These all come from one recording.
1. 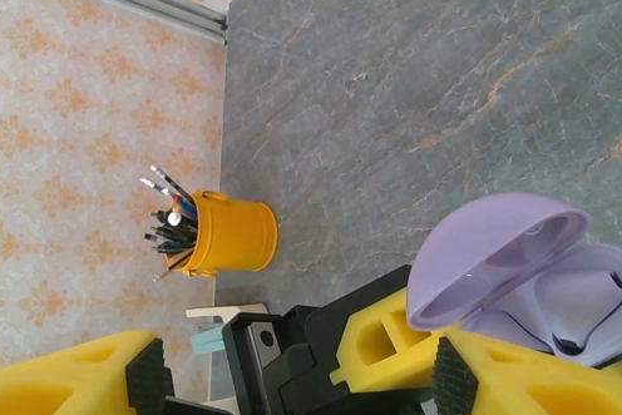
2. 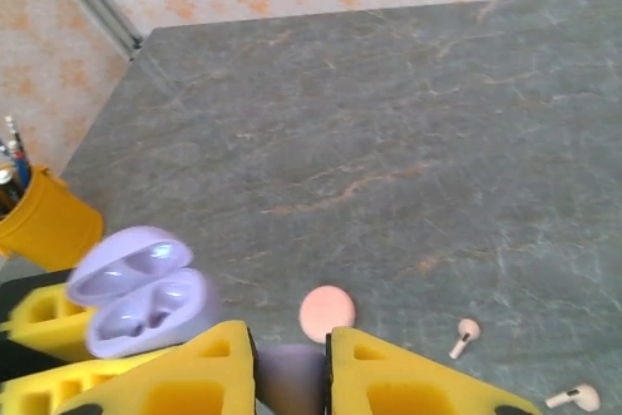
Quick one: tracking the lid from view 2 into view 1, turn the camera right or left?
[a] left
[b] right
b

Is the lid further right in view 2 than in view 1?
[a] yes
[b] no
b

